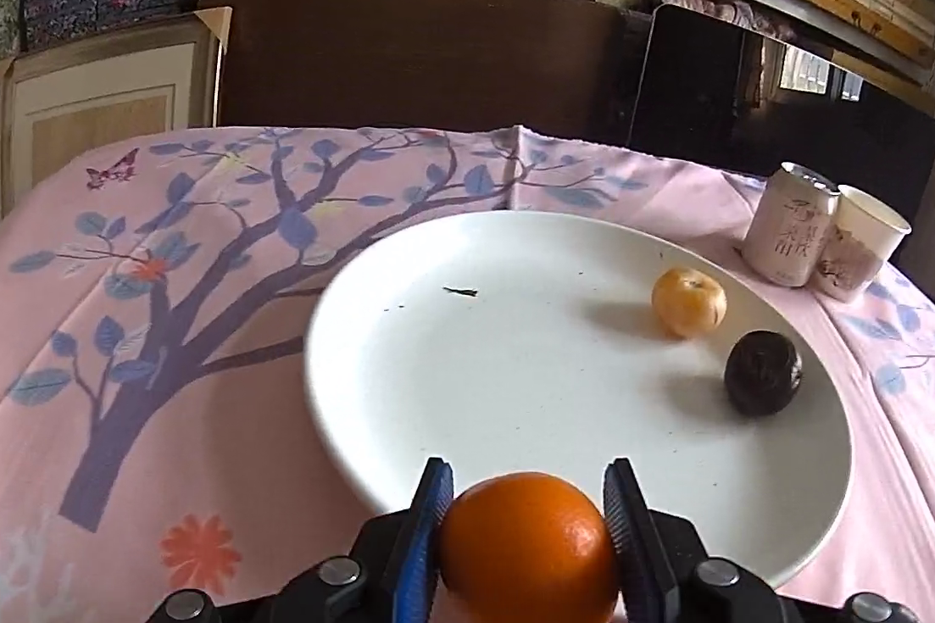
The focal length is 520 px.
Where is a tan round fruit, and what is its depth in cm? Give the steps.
Position in the image: (686, 298)
Endpoints: (655, 283), (720, 322)
Apparent size = √((720 - 655)² + (322 - 283)²) = 76 px
Actual size ≈ 4.2 cm
Depth = focal length · actual size / apparent size = 520 · 4.2 / 76 = 28.7 cm
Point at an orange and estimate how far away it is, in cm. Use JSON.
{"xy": [525, 551], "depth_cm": 9.2}
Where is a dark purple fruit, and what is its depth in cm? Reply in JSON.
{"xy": [761, 379], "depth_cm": 23.8}
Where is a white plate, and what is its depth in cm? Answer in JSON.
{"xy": [554, 371], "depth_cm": 25.6}
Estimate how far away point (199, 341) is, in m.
0.226
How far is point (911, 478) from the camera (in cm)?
24.0
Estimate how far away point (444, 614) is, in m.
0.158
